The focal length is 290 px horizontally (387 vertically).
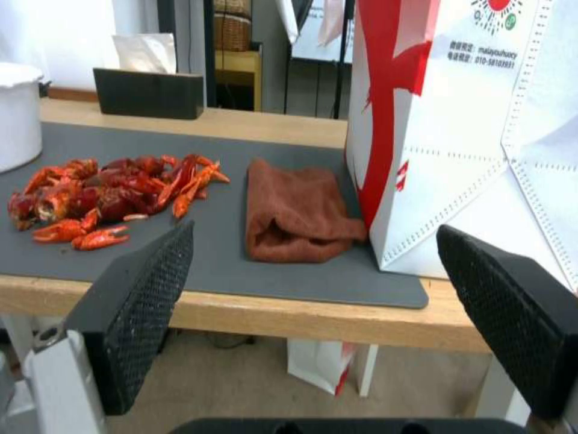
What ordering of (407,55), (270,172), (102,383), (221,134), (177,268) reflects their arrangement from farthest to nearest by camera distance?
(221,134), (270,172), (407,55), (177,268), (102,383)

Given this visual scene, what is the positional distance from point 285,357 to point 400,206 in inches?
41.61

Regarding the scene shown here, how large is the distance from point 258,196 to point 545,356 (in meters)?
0.260

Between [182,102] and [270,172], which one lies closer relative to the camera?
[270,172]

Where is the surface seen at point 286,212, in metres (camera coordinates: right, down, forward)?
(-0.002, -0.007, 0.294)

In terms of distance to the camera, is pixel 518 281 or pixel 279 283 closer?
pixel 518 281

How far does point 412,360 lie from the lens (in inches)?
49.72

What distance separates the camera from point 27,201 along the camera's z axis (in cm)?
31.0

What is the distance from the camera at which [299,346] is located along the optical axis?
112.3cm

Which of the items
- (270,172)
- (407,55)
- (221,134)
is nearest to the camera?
(407,55)

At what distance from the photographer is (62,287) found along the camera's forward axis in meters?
0.250

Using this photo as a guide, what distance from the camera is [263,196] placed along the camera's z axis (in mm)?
309

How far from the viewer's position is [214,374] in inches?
45.68

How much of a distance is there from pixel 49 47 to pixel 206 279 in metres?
0.888

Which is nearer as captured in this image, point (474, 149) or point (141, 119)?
point (474, 149)

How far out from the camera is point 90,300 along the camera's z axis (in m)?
0.072

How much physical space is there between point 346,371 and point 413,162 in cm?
102.9

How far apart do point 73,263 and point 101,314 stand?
0.853 feet

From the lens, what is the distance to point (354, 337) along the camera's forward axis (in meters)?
0.258

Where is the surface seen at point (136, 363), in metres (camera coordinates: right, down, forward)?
(-0.039, 0.027, 0.075)

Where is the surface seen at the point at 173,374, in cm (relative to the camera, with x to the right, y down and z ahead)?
(-45.0, 44.5, 114.8)

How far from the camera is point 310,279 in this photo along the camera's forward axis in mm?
280

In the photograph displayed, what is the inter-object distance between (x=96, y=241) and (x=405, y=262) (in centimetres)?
30.9
